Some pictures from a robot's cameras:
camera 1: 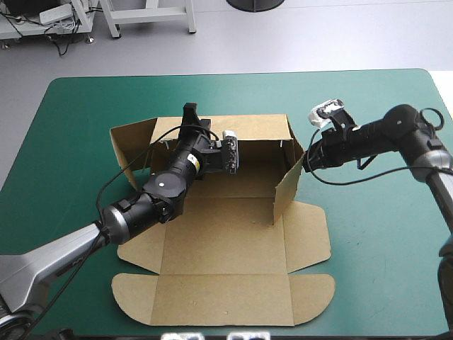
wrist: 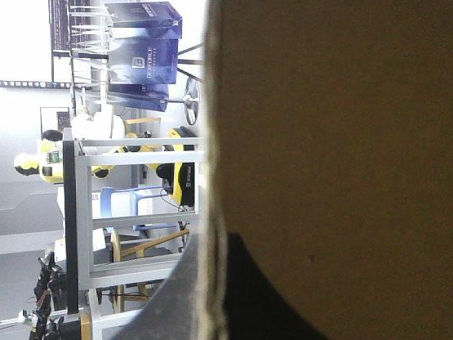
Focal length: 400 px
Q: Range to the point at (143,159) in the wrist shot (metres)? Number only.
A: 2.05
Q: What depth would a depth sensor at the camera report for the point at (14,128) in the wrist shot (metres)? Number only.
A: 5.52
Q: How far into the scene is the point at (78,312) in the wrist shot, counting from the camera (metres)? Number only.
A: 2.15
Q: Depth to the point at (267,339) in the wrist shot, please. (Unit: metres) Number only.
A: 0.07
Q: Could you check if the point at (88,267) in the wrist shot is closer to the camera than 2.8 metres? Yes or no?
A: yes
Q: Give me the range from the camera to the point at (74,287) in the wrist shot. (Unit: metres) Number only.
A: 2.06
